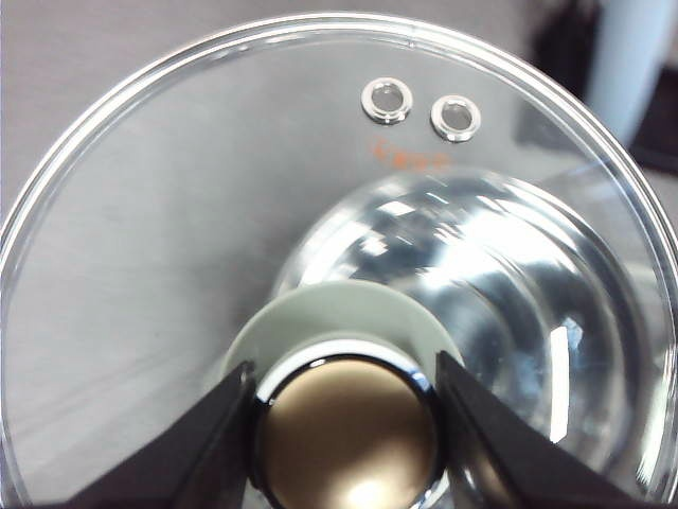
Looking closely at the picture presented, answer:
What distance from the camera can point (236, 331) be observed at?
417 mm

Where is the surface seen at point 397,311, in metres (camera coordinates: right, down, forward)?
(0.011, 0.013, 0.112)

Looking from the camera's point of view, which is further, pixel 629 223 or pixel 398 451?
pixel 629 223

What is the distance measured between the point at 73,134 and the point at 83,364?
12.07 inches

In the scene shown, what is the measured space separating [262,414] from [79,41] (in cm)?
50.4

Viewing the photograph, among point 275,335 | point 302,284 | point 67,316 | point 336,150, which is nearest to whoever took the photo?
point 275,335

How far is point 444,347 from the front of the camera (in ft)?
0.388

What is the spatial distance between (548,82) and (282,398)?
0.143 meters

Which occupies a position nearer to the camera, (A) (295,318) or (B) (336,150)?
(A) (295,318)

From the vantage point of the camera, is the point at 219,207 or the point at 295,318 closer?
the point at 295,318

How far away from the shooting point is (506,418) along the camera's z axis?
76 millimetres

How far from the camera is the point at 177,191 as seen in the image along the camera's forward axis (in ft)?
1.475

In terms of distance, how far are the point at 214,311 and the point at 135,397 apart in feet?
0.302

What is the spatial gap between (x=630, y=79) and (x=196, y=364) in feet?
1.285

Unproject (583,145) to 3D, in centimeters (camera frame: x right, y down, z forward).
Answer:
(8.1, -3.8, 17.0)

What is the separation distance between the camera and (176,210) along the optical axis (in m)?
0.444

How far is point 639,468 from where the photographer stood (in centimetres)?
16.4

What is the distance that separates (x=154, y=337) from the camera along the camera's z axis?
411 mm

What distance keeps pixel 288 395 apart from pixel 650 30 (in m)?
0.341

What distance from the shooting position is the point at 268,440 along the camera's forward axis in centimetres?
8.2

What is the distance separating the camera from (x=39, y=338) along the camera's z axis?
0.398 metres

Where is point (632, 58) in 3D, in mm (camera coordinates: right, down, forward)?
(183, -128, 316)

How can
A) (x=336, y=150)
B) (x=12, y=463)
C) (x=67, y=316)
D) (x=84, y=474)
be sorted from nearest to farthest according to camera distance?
(x=12, y=463), (x=84, y=474), (x=67, y=316), (x=336, y=150)
